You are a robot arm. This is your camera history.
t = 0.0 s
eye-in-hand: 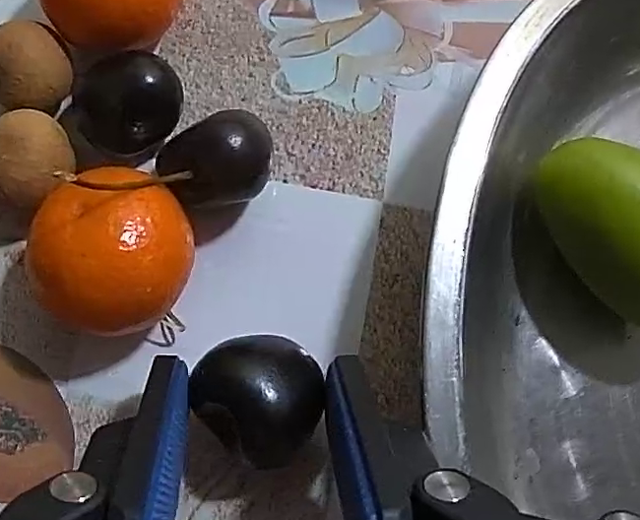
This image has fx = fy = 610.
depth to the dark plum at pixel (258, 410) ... 117 mm
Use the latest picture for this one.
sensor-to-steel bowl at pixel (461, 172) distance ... 120 mm
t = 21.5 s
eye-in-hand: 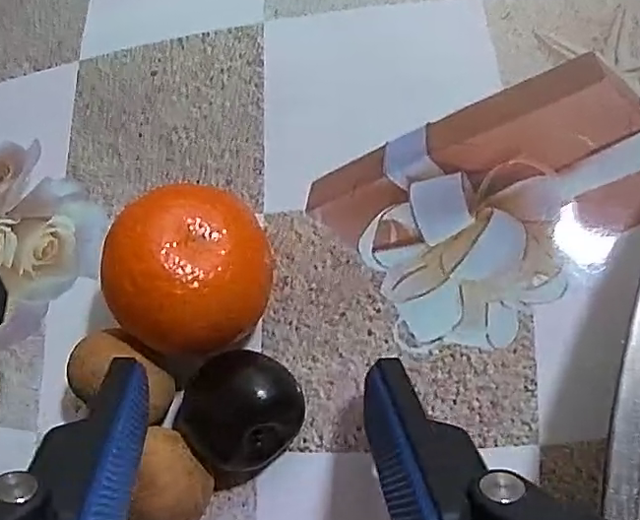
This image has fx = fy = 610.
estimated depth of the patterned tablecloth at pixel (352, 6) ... 171 mm
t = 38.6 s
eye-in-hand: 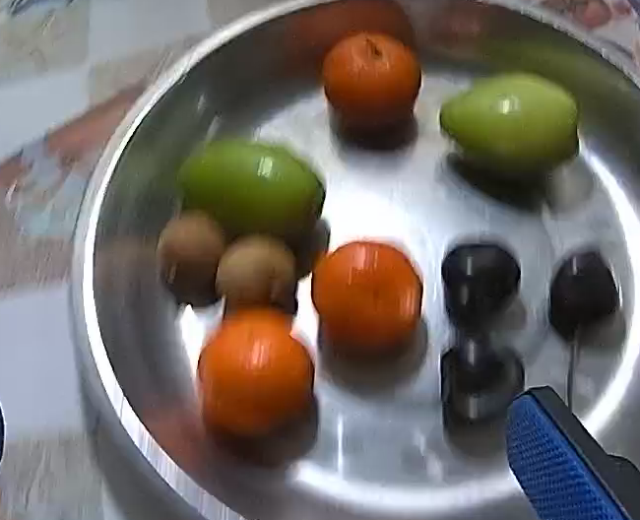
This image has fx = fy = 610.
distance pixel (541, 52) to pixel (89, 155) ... 206 mm
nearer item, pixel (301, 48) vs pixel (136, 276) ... Pixel (136, 276)
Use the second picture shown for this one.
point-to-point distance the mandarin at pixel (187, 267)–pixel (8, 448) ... 89 mm
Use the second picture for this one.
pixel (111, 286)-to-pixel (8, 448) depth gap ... 27 mm
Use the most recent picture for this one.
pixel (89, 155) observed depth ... 257 mm
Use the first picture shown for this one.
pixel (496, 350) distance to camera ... 139 mm
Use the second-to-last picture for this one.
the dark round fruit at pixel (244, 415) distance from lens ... 125 mm
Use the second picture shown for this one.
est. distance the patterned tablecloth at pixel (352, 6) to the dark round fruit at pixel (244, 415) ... 121 mm
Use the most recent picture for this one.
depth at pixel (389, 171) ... 241 mm
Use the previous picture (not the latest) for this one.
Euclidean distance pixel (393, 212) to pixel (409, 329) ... 30 mm
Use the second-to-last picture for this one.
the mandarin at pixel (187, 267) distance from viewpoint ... 126 mm
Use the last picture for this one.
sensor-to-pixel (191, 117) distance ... 237 mm
